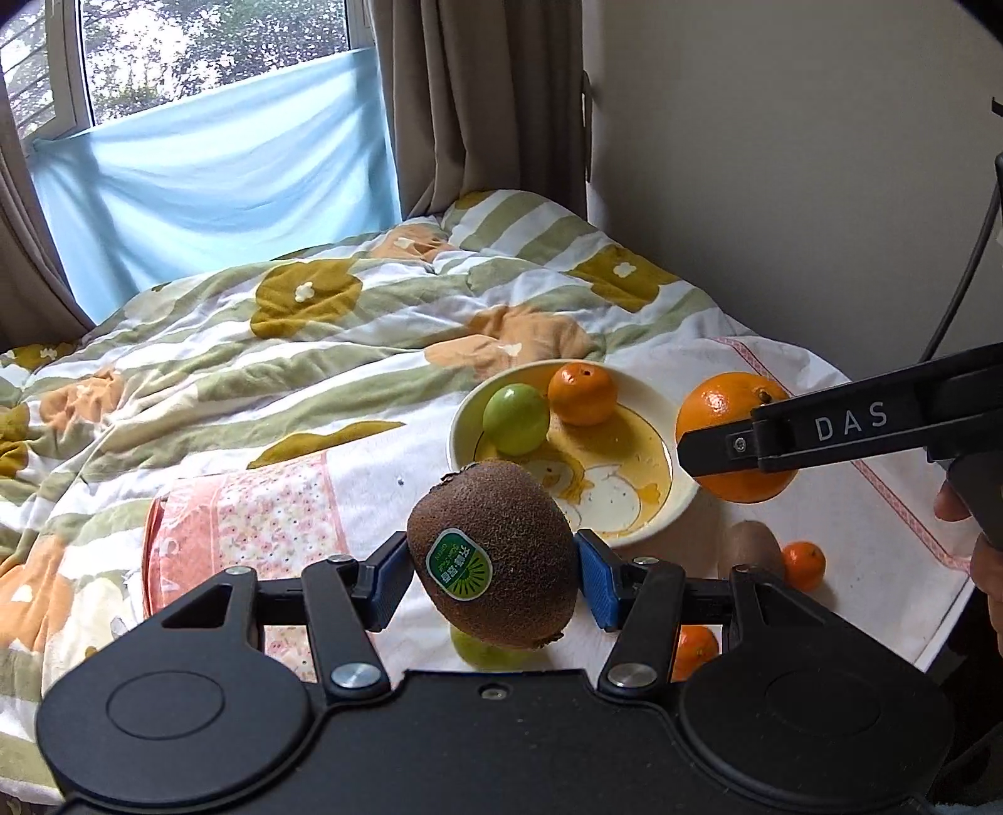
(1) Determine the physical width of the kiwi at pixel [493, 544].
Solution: 4.5 cm.
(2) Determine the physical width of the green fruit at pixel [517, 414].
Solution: 5.3 cm.
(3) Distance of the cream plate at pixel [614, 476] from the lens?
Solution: 36.3 cm.
